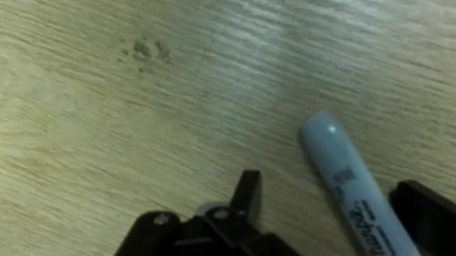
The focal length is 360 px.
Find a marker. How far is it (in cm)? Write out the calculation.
Position in the image: (364, 194)
Edges: (340, 210), (379, 187)
Size in pixels = sqrt((379 - 340)**2 + (210 - 187)**2) = 45 px
Actual size ~ 1.8 cm
Distance = focal length * actual size / size in pixels = 360 * 1.8 / 45 = 14.4 cm
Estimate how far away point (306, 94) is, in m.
0.16
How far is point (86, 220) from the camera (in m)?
0.17
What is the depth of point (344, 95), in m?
0.16
